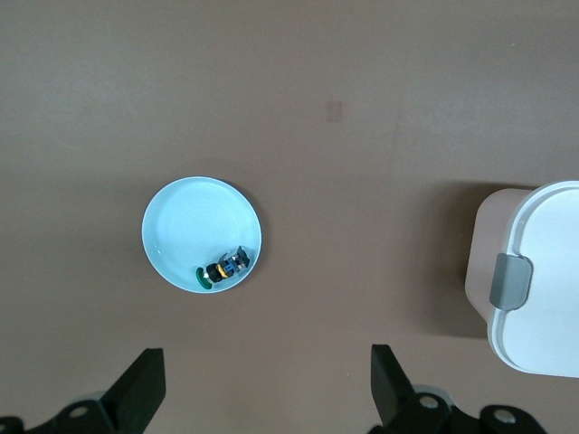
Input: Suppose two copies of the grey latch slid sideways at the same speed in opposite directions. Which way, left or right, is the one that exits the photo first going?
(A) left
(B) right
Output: B
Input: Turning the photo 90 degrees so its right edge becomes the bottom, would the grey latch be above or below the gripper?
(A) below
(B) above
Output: A
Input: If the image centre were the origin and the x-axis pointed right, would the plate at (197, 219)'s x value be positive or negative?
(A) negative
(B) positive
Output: A
